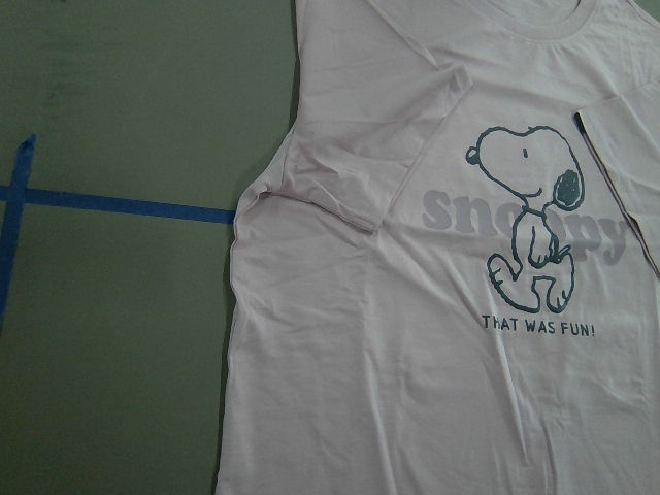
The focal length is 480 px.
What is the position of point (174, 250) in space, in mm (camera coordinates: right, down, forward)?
(-106, 0, 326)

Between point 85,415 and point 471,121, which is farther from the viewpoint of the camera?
point 471,121

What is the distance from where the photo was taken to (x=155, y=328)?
1.027ft

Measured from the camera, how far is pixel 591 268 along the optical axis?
0.421 metres

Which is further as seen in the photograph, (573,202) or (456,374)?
(573,202)

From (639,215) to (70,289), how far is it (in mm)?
479

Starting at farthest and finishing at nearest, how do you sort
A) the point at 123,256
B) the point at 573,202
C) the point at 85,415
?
the point at 573,202 → the point at 123,256 → the point at 85,415

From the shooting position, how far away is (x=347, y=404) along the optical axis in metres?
0.338

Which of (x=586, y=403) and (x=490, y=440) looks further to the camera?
(x=586, y=403)

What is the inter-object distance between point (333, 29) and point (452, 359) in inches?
11.12

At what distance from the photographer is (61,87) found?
326 millimetres

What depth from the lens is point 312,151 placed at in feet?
1.203

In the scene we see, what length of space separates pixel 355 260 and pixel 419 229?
0.060m

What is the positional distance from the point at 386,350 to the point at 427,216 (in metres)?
0.112

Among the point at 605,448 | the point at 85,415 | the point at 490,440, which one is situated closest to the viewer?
the point at 85,415

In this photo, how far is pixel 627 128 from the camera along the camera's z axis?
1.530 ft

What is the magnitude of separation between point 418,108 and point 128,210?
0.243 m

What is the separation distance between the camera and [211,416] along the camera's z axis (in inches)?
12.31

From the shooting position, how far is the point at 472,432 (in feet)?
1.183

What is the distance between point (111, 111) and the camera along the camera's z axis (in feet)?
1.090

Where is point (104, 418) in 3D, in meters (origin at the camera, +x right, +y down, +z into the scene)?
(-0.139, 0.103, 0.295)

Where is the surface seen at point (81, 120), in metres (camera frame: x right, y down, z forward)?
(-0.169, -0.089, 0.325)

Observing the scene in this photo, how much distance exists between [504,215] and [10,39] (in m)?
0.390
